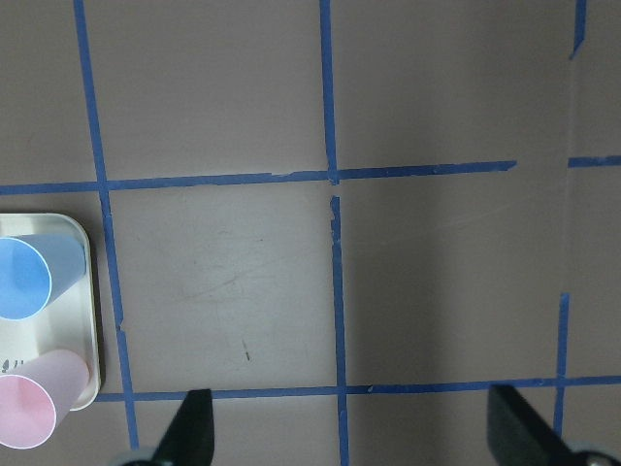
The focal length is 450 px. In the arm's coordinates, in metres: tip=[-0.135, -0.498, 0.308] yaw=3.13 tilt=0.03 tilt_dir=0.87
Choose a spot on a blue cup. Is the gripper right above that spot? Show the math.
Blue cup: at (52, 262)
Going straight down, the gripper lands at: (331, 249)
Gap right in the picture ≈ -0.254 m
Gap up in the picture ≈ 0.006 m, after correcting for the viewing angle (in raw pixels, the point is below the landing spot)
Picture right, in the arm's axes = (cos(yaw), sin(yaw)) = (cos(3.13), sin(3.13)) = (-1.000, 0.012)
Picture up, in the arm's axes = (-sin(yaw), cos(yaw)) = (-0.012, -1.000)
Move = gap right · picture right + gap up · picture up = -0.254 · (-1.000, 0.012) + 0.006 · (-0.012, -1.000) = (0.254, -0.009) m
Target = tip + move = (-0.135, -0.498) + (0.254, -0.009) = (0.119, -0.507) m
Length of the move = √(0.254² + (-0.009)²) = 0.254 m
Lined up (within 0.02 m)? 0.254 ≥ 0.02, so no
